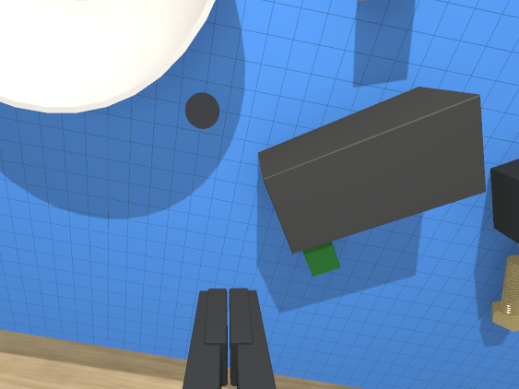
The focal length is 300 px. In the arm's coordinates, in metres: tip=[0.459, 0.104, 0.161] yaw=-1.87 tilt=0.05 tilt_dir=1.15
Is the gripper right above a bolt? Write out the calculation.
Bolt: at (510, 298)
Spot straight below the gripper: (234, 191)
Error right in the picture: about 0.229 m
Error up in the picture: about -0.086 m
Picture right, in the arm's axes = (cos(yaw), sin(yaw)) = (cos(-1.87), sin(-1.87)) = (-0.295, -0.956)
Picture up, in the arm's axes = (-sin(yaw), cos(yaw)) = (0.956, -0.295)
Move = error right * picture right + error up * picture up = 0.229 * (-0.295, -0.956) + (-0.086) * (0.956, -0.295) = (-0.150, -0.194) m
New position = tip + move = (0.459, 0.104) + (-0.150, -0.194) = (0.309, -0.090) m
Distance to move = sqrt((-0.150)^2 + (-0.194)^2) = 0.245 m
Lined up (within 0.02 m)? 0.245 >= 0.02, so no
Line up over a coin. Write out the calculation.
Coin: at (202, 111)
Spot straight below the gripper: (234, 191)
Error right in the picture: about -0.022 m
Error up in the picture: about 0.061 m
Picture right, in the arm's axes = (cos(yaw), sin(yaw)) = (cos(-1.87), sin(-1.87)) = (-0.295, -0.956)
Picture up, in the arm's axes = (-sin(yaw), cos(yaw)) = (0.956, -0.295)
Move = error right * picture right + error up * picture up = -0.022 * (-0.295, -0.956) + 0.061 * (0.956, -0.295) = (0.065, 0.003) m
New position = tip + move = (0.459, 0.104) + (0.065, 0.003) = (0.524, 0.107) m
Distance to move = sqrt(0.065^2 + 0.003^2) = 0.065 m
Lined up to begin with (within 0.02 m)? 0.065 >= 0.02, so no
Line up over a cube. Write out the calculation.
Cube: at (322, 259)
Spot straight below the gripper: (234, 191)
Error right in the picture: about 0.069 m
Error up in the picture: about -0.047 m
Picture right, in the arm's axes = (cos(yaw), sin(yaw)) = (cos(-1.87), sin(-1.87)) = (-0.295, -0.956)
Picture up, in the arm's axes = (-sin(yaw), cos(yaw)) = (0.956, -0.295)
Move = error right * picture right + error up * picture up = 0.069 * (-0.295, -0.956) + (-0.047) * (0.956, -0.295) = (-0.065, -0.052) m
New position = tip + move = (0.459, 0.104) + (-0.065, -0.052) = (0.394, 0.052) m
Distance to move = sqrt((-0.065)^2 + (-0.052)^2) = 0.083 m
Lined up to begin with (within 0.02 m)? 0.083 >= 0.02, so no
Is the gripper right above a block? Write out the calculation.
Block: at (376, 166)
Spot straight below the gripper: (234, 191)
Error right in the picture: about 0.078 m
Error up in the picture: about 0.039 m
Picture right, in the arm's axes = (cos(yaw), sin(yaw)) = (cos(-1.87), sin(-1.87)) = (-0.295, -0.956)
Picture up, in the arm's axes = (-sin(yaw), cos(yaw)) = (0.956, -0.295)
Move = error right * picture right + error up * picture up = 0.078 * (-0.295, -0.956) + 0.039 * (0.956, -0.295) = (0.014, -0.086) m
New position = tip + move = (0.459, 0.104) + (0.014, -0.086) = (0.473, 0.018) m
Distance to move = sqrt(0.014^2 + (-0.086)^2) = 0.087 m
Lined up (within 0.02 m)? 0.087 >= 0.02, so no
